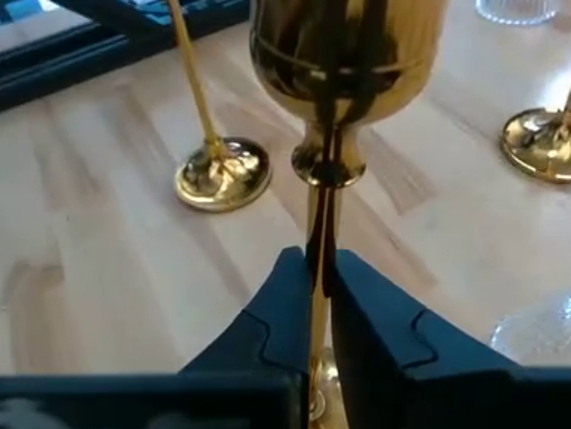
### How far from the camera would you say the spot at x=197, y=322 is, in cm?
About 25.3 centimetres

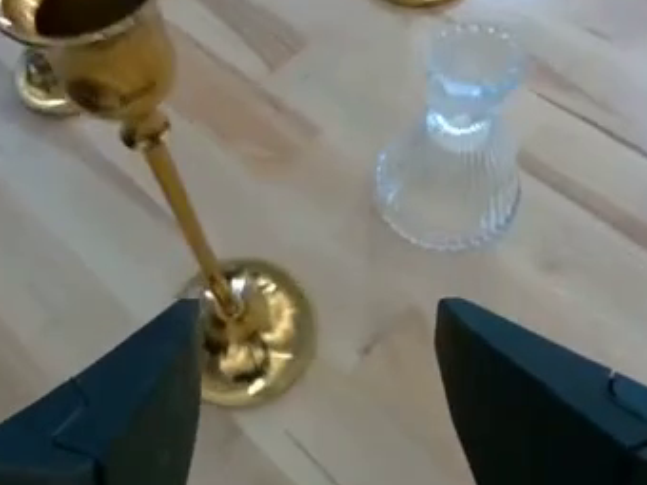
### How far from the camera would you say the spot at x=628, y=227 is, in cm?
About 28.9 centimetres

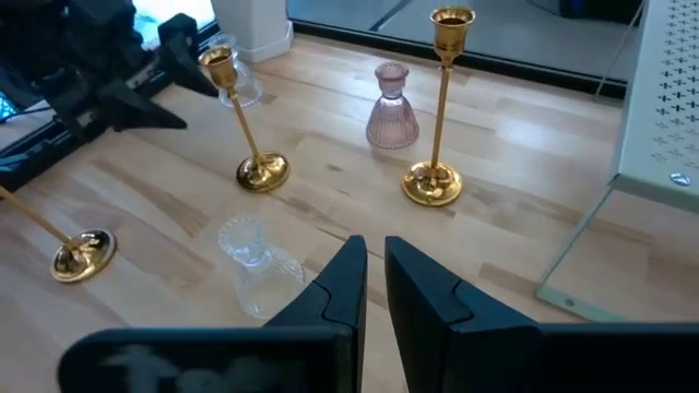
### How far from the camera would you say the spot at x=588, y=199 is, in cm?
About 37.4 centimetres

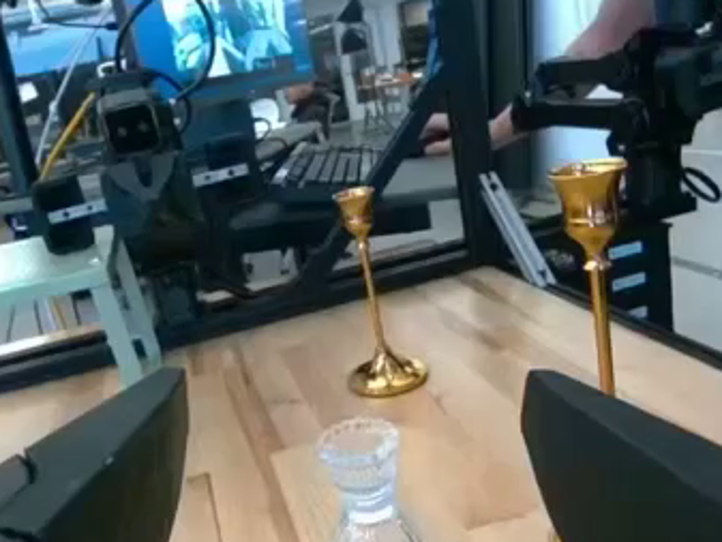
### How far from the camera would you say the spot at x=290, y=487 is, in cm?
About 44.1 centimetres

